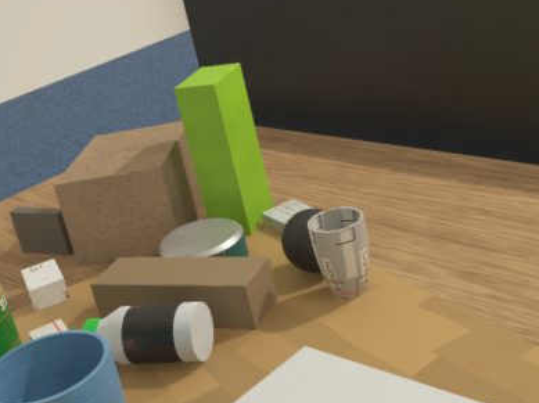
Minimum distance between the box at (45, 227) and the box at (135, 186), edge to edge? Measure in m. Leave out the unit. 0.018
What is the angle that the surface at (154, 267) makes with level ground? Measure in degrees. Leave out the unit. 0
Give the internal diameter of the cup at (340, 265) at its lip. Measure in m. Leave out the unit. 0.043
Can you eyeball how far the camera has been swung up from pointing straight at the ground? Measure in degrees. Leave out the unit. 68
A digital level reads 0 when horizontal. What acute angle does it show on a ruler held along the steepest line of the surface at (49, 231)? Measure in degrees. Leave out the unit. 90
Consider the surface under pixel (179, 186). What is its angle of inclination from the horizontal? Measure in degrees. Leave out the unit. 90
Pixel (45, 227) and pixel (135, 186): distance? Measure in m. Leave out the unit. 0.146
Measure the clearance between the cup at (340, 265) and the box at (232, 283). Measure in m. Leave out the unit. 0.041
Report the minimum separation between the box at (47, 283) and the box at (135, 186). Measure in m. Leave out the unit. 0.028
